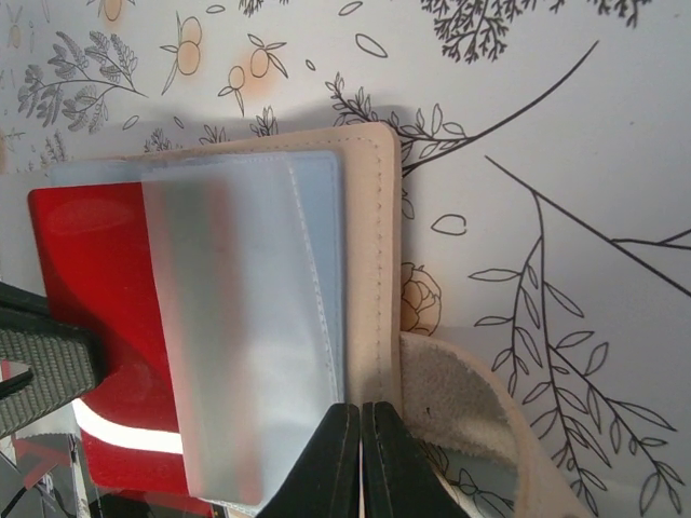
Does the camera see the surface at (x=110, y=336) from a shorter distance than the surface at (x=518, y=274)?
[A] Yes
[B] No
[B]
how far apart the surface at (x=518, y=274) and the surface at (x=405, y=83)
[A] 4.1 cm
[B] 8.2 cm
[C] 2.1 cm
[A]
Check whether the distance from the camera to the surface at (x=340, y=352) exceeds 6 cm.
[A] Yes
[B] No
[A]
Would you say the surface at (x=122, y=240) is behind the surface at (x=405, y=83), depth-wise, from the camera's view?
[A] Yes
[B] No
[A]
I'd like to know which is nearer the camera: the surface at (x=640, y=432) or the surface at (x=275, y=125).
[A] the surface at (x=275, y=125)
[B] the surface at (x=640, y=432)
[B]
